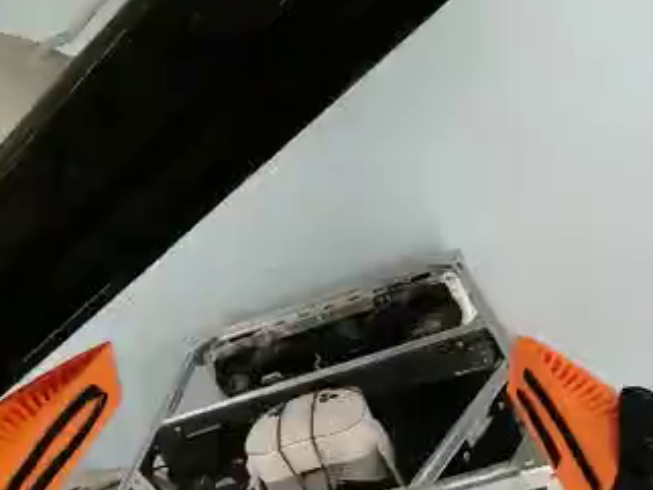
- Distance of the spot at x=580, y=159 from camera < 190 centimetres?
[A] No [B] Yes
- [B] Yes
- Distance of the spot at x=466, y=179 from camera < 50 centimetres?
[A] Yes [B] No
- [B] No
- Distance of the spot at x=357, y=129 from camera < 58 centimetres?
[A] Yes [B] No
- [B] No
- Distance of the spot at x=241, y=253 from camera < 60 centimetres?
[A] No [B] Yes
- [A] No
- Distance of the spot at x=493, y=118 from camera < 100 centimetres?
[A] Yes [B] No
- [A] Yes
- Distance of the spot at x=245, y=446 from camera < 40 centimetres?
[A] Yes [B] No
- [B] No
